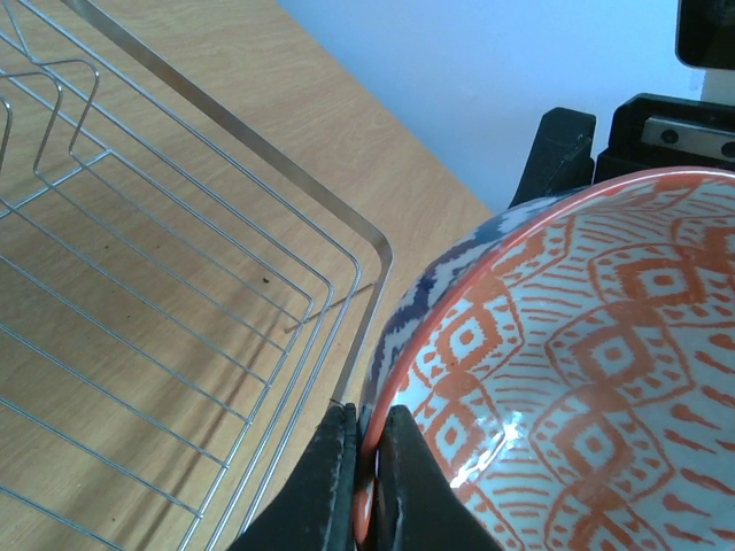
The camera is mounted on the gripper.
1. Is the surface at <598, 444> or the surface at <303, 49> the nearer one?
the surface at <598, 444>
2. Judge whether the surface at <650, 507> lies more than 6 cm away from the camera.
yes
3. What distance separates the surface at <585, 341> from the camera?
13.8 cm
4. What depth would a depth sensor at the camera report for the surface at <633, 235>?
11.7 cm
5. Camera-to-surface at <526, 421> range?
14.1 cm
6. does the camera sit more than 8.3 cm from the surface at <472, 395>
yes
